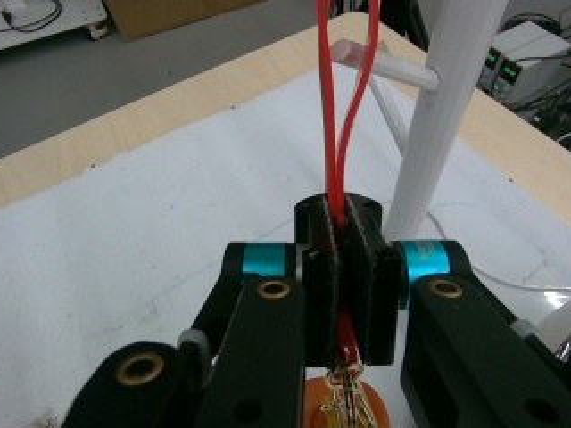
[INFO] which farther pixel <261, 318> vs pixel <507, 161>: pixel <507, 161>
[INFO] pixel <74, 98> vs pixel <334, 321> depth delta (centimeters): 134
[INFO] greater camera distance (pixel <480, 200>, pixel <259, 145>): pixel <259, 145>
